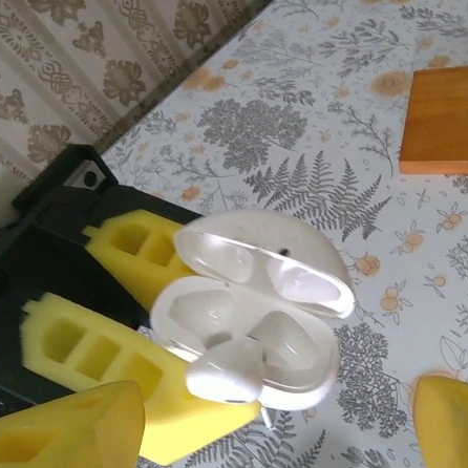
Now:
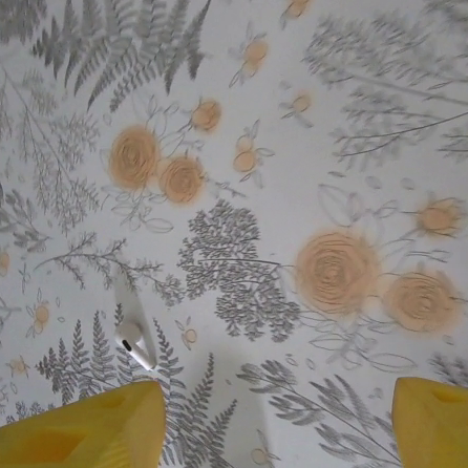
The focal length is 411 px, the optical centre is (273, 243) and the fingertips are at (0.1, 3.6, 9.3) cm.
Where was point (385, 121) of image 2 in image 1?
out of view
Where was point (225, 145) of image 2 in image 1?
[377, 288]
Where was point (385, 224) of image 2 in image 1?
out of view
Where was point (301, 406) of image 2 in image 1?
out of view
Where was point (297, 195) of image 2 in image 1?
[423, 338]
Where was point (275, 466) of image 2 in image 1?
out of view
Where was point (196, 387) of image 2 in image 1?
[303, 454]
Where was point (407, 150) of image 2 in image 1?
out of view
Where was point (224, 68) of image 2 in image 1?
[388, 241]
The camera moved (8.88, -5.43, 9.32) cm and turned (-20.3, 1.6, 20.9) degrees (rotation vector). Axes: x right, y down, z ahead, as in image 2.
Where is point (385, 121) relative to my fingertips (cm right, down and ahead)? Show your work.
Match in image 1: out of view, so can't triangulate
Depth ~ 19.5 cm
Right of the camera = (x - centre x) * depth / focal length = (385 - 273) * 19.5 / 411 = 5.3 cm
Down from the camera = (y - centre y) * depth / focal length = (121 - 243) * 19.5 / 411 = -5.8 cm
Offset = (right, down, depth) - fingertips = (5.3, -5.8, 19.5) - (0.1, 3.6, 9.3) = (5.2, -9.4, 10.2) cm
Between the fingers? no
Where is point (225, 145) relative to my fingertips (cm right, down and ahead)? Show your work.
Match in image 1: (377, 288)
Lens distortion: small
Corrected for the turn = (377, 288) rotated by (20.3, -1.6, -20.9) degrees = (351, 103)
Disparity in x = 351 - 225 = 126 px
Pixels from centre = 351 - 273 = 78 px
Depth = (focal length * move right - pixels from centre * move ahead) / disparity = (411 * 8.88 - 78 * 9.32) / 126 = (3649.68 - 726.96) / 126 = 2922.72 / 126 = 23.2 cm
Right of the camera = (x - centre x) * depth / focal length = (225 - 273) * 23.2 / 411 = -2.7 cm
Down from the camera = (y - centre y) * depth / focal length = (145 - 243) * 23.2 / 411 = -5.5 cm
Offset = (right, down, depth) - fingertips = (-2.7, -5.5, 23.2) - (0.1, 3.6, 9.3) = (-2.8, -9.1, 13.9) cm
Between the fingers? no
